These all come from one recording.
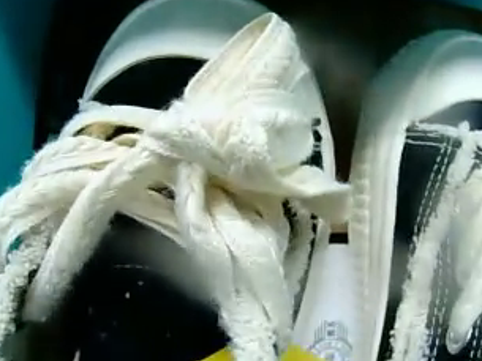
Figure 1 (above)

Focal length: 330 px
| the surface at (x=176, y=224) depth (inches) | 2.7 |
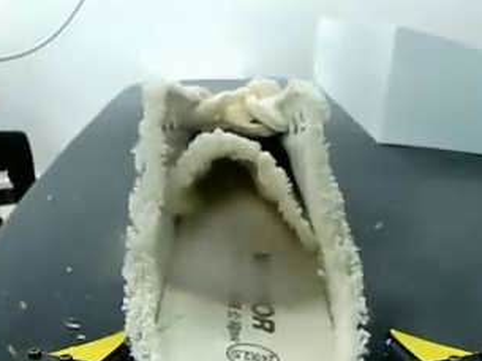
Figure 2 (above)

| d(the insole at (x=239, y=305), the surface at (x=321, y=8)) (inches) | 61.5 |
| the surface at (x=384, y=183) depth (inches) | 11.0 |
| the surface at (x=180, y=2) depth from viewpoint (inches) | 52.4 |
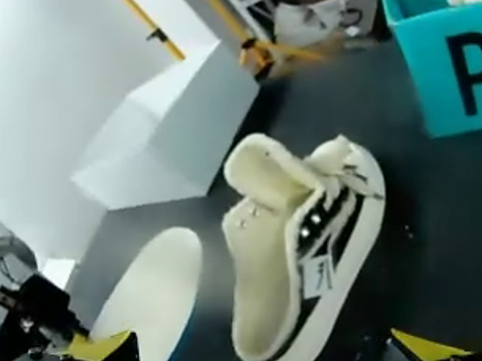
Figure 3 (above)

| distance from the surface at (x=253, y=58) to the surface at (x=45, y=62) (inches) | 55.4 |
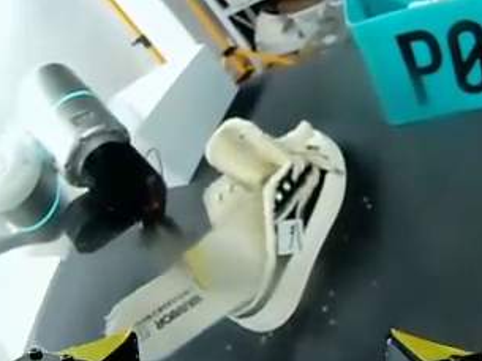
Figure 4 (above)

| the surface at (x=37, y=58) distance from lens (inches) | 60.0 |
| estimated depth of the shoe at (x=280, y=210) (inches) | 13.0 |
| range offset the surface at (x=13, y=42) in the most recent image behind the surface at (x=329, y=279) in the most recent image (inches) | 42.7 |
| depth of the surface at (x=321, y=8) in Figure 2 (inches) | 54.1 |
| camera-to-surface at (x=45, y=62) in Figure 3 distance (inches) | 58.9 |
